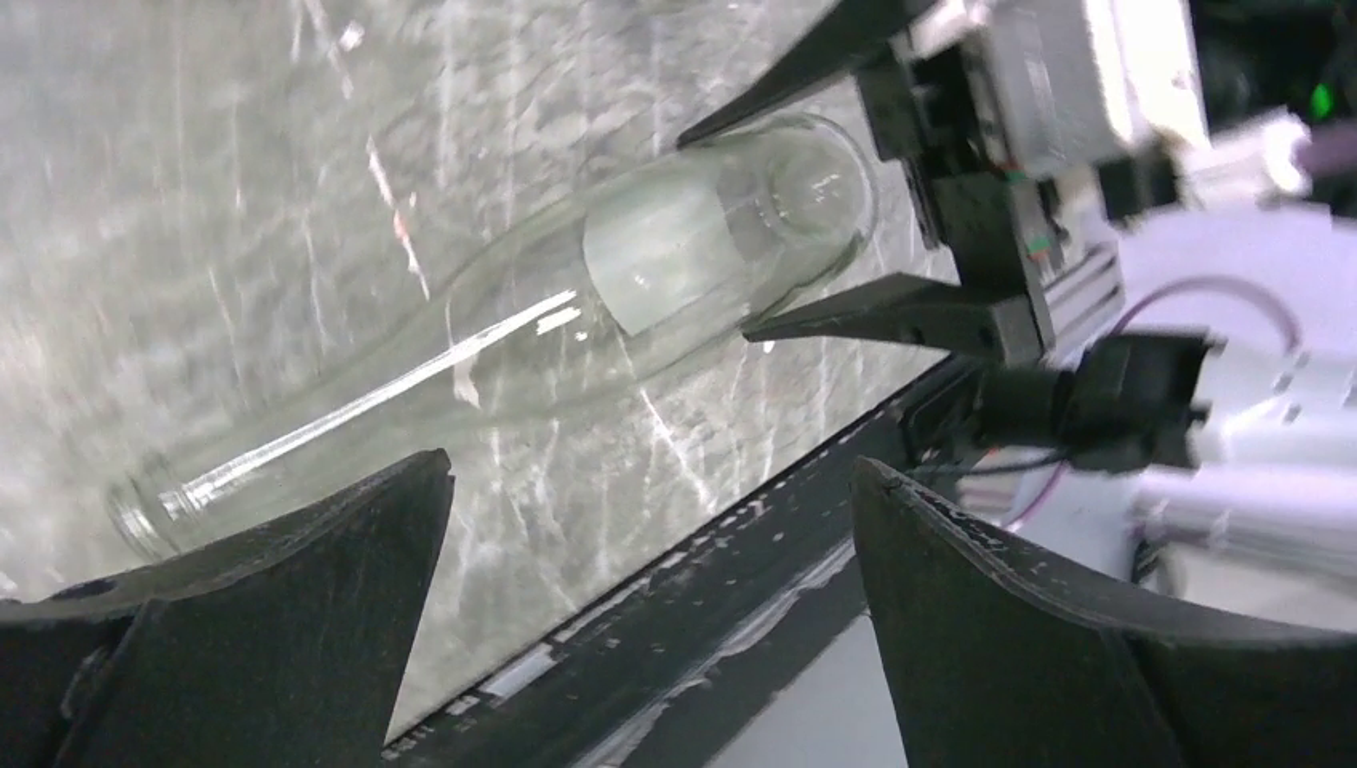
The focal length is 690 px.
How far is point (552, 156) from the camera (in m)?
0.30
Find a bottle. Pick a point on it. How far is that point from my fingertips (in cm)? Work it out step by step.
Where the fingertips would meet: pixel (648, 469), depth ≈ 14.9 cm
Bottle: pixel (629, 276), depth ≈ 32.9 cm
Ahead = object depth − fingertip depth = 32.9 − 14.9 = 18.0 cm
Right of the fingertips ≈ -1.6 cm
Down from the fingertips ≈ -7.1 cm
Distance = √(ahead² + right² + down²) = √(18.0² + (-1.6)² + (-7.1)²) = 19.4 cm
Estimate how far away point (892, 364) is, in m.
0.46
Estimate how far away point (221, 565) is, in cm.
8.4
